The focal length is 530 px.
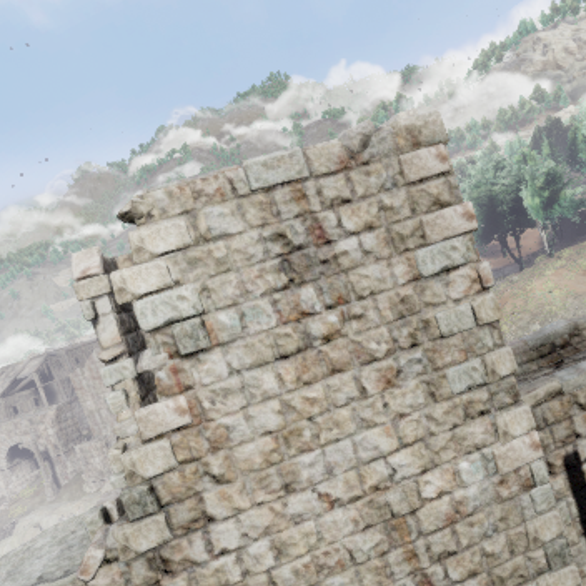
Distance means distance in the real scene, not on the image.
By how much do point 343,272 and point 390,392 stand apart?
5.61 ft

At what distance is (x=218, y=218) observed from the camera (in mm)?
6780

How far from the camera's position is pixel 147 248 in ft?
21.9

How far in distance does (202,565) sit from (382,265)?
4357mm

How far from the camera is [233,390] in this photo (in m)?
6.80

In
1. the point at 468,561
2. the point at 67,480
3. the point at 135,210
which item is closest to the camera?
the point at 135,210

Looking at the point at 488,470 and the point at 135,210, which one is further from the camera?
the point at 488,470

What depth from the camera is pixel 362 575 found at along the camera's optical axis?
22.8 ft

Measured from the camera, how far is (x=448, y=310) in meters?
6.98

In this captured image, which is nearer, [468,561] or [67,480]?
[468,561]

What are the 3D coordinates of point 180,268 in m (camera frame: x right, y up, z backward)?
(-1.31, 0.29, -6.75)

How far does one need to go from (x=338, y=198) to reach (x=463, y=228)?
5.72 feet

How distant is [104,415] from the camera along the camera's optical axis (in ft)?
153

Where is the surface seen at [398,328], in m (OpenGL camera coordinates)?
(1.43, -0.47, -6.96)

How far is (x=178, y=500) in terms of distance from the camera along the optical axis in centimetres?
676

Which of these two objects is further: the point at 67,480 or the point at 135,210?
the point at 67,480

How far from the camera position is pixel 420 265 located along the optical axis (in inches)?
272

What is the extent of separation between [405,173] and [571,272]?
3740 centimetres

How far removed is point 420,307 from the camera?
275 inches

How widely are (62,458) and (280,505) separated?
46.8m

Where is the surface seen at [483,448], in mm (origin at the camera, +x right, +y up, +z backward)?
(2660, -2162, -7065)

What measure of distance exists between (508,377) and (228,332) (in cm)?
385

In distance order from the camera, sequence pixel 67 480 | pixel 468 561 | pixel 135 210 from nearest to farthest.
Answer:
pixel 135 210 → pixel 468 561 → pixel 67 480
